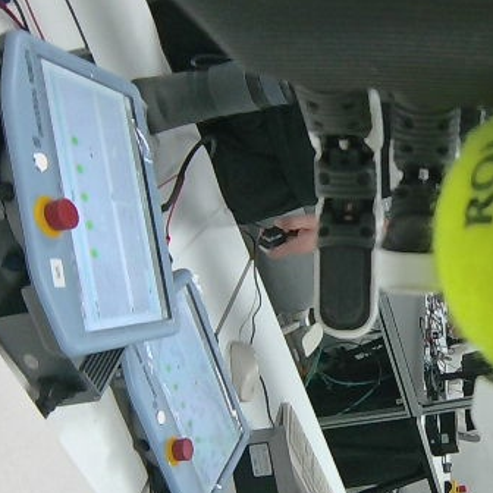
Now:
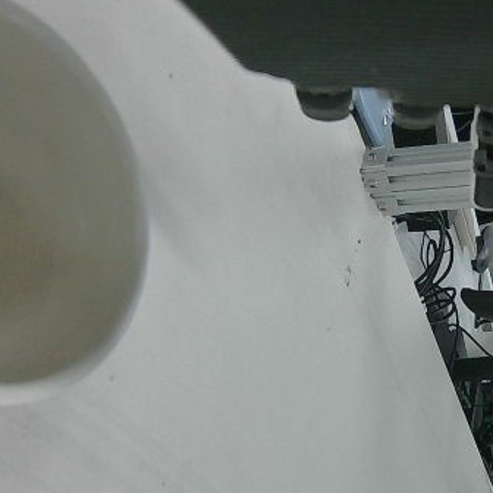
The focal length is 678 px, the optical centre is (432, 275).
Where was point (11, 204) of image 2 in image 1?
out of view
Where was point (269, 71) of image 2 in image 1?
on the gripper
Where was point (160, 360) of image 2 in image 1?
out of view
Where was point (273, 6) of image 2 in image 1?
on the gripper
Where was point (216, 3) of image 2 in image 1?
on the gripper
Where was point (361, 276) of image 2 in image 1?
out of view
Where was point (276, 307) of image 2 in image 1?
out of view
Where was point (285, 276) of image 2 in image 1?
out of view
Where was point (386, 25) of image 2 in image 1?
on the gripper
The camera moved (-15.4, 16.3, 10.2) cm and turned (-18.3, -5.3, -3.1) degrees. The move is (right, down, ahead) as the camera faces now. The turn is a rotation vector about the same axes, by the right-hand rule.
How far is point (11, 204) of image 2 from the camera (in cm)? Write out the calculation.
In image 1: out of view, so can't triangulate
Depth ≈ 23.8 cm
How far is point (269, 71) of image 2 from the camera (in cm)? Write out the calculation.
In image 1: it moves with the camera, so can't triangulate
Depth ≈ 9.4 cm
